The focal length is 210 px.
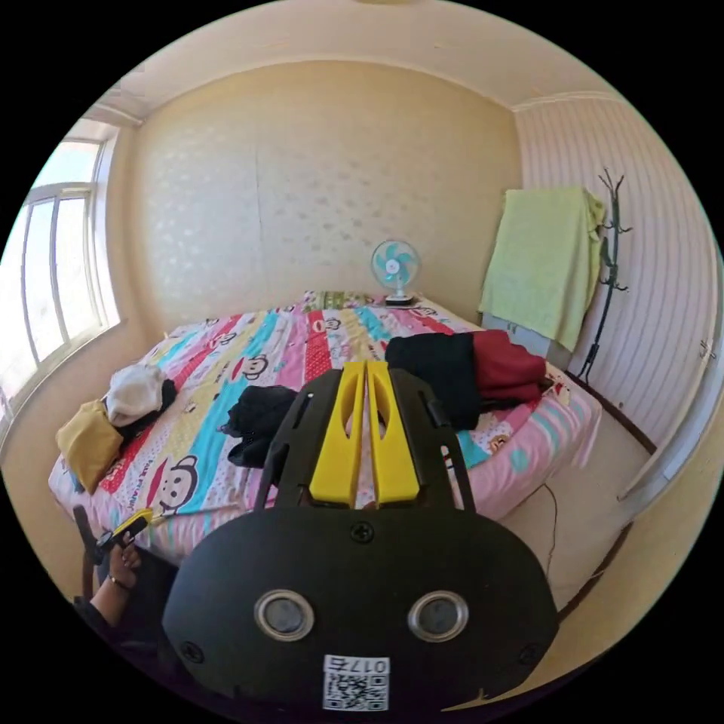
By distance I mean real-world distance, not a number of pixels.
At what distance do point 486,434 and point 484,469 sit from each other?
128 millimetres

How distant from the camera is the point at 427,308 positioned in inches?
67.79

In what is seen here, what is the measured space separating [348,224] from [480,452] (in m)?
2.056

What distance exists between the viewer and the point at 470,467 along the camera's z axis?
47.6 cm

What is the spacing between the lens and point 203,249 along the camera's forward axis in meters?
1.540

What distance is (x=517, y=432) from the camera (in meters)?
0.540

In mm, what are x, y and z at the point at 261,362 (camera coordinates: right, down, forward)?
(-528, -34, 1070)

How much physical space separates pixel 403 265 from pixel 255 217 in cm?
144.8

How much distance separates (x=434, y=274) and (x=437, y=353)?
179.8 centimetres

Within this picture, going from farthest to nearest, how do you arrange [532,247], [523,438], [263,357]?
[532,247] → [263,357] → [523,438]

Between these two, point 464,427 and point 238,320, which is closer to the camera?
point 464,427

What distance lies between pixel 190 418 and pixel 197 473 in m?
0.316

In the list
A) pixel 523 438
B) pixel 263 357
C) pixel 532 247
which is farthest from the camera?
pixel 532 247

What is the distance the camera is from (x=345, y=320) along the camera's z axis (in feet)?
5.184

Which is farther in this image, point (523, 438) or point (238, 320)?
point (238, 320)

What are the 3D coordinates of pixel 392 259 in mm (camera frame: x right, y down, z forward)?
(291, -950, 1697)

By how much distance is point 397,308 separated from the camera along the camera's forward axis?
1778mm

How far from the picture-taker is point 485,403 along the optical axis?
2.081 ft

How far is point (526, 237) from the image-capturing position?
1.502 metres

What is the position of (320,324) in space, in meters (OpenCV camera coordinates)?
(-0.291, -0.327, 1.539)

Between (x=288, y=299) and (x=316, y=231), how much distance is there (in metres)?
0.720

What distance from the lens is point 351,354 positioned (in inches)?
43.03
